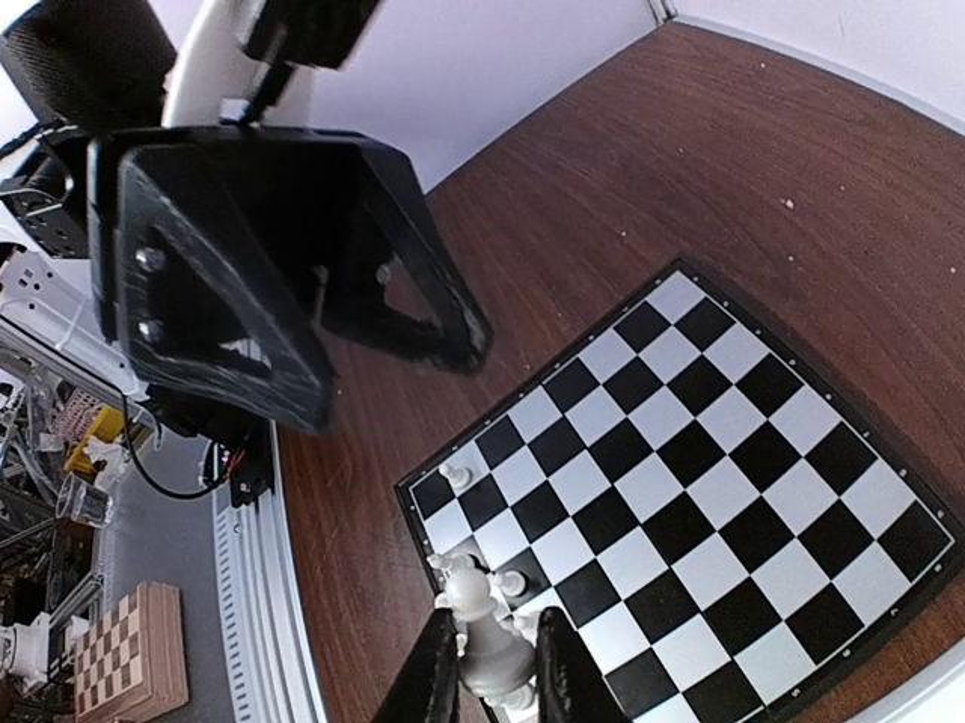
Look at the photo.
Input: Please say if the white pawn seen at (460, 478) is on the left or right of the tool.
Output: Left.
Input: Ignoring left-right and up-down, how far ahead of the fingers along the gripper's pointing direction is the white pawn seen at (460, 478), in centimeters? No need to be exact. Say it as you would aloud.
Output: Twenty-three centimetres.
